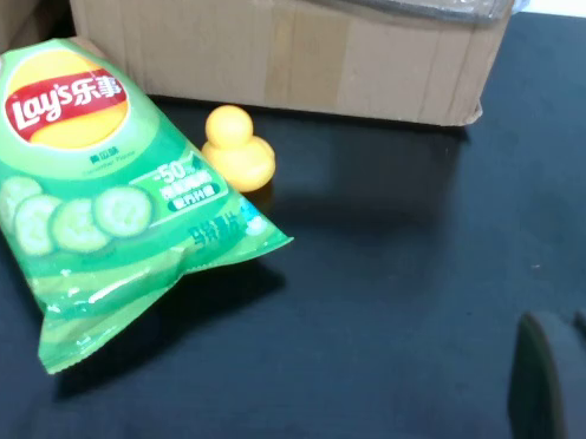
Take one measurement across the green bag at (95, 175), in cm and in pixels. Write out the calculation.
Physical span ~ 15.8 cm
Opposite edges: (23, 48), (162, 294)
Apparent span = sqrt((162 - 23)**2 + (294 - 48)**2) = 283 px
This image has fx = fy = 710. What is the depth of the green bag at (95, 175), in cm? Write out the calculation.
Depth = focal length * physical span / apparent span = 710 * 15.8 / 283 = 39.6 cm
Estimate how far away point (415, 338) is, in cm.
37.9
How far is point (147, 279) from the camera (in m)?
0.36
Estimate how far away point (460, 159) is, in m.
0.49
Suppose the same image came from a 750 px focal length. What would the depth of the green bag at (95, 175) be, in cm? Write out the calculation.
Depth = focal length * physical span / apparent span = 750 * 15.8 / 283 = 41.9 cm
